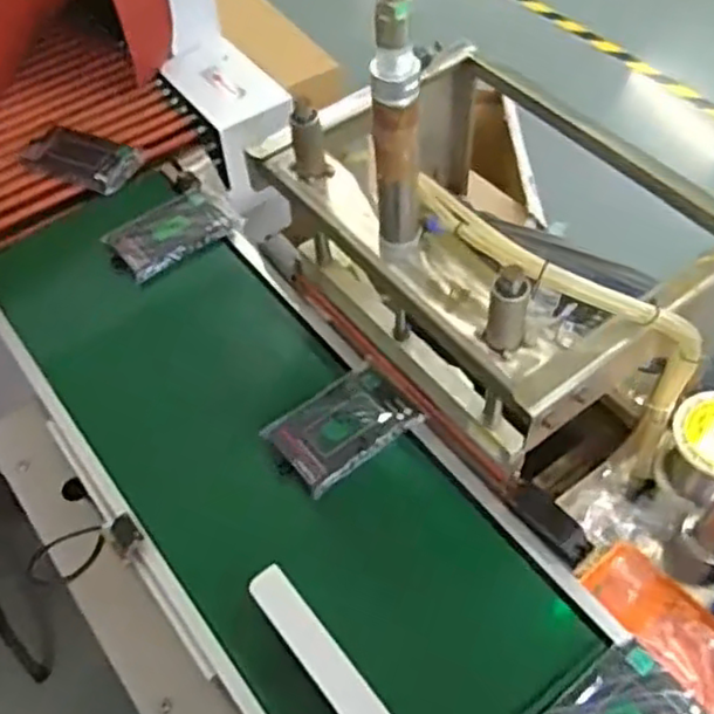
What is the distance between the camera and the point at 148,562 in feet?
2.429

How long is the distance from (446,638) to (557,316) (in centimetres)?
37.0

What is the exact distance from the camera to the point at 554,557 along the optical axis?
727 mm

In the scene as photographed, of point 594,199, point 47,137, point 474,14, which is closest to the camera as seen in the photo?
point 47,137

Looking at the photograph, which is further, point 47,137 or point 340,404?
point 47,137

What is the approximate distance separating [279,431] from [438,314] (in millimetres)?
229

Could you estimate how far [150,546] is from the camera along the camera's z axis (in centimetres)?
74.6

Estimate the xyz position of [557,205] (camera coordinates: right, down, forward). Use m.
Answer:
(0.459, -0.346, 1.830)

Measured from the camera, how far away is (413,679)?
0.670m

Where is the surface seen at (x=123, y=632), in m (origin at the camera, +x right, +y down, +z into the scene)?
(-0.229, 0.271, 0.785)

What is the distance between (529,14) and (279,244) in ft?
5.974

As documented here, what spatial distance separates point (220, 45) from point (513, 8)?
154.1 cm

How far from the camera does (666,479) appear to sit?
82.5 cm

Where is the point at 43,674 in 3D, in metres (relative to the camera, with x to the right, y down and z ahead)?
(-0.559, 0.567, 1.428)

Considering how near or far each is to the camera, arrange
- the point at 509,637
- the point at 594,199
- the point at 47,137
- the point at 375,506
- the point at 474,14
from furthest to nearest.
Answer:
1. the point at 474,14
2. the point at 594,199
3. the point at 47,137
4. the point at 375,506
5. the point at 509,637

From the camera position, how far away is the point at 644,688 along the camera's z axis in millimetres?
631

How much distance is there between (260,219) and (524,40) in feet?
5.042

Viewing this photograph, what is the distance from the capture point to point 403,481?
30.30 inches

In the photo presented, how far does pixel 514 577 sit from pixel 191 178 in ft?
2.047

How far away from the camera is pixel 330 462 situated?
77.2 centimetres

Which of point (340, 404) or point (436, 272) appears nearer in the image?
point (436, 272)

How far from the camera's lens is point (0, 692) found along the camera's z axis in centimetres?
141.9

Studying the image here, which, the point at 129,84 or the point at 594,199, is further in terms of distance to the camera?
the point at 594,199
